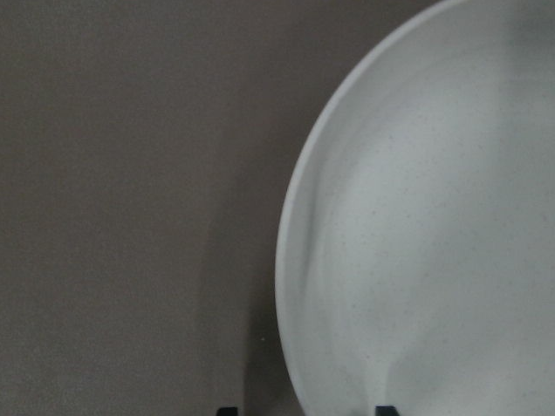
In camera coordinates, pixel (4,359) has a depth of 16 cm.
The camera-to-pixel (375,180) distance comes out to 16 cm.
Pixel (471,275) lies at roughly 16 cm from the camera.
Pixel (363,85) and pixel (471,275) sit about 9 cm from each other.
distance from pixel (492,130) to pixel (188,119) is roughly 12 cm
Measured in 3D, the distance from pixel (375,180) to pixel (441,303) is 6 cm.
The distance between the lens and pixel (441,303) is 16 cm.
